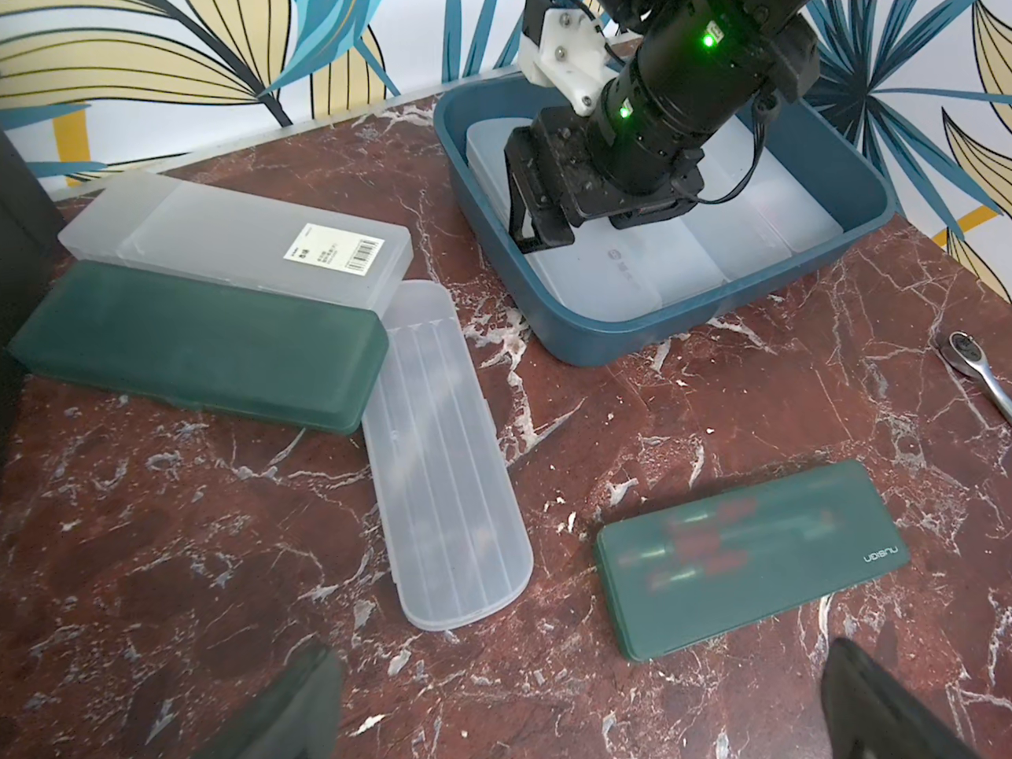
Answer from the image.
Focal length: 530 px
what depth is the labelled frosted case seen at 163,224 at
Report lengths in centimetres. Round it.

36 cm

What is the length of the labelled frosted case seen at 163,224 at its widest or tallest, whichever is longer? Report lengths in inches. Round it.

9 in

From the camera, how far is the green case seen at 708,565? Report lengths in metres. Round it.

0.31 m

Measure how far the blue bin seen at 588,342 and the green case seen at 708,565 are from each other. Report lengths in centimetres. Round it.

15 cm

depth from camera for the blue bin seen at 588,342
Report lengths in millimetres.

352 mm

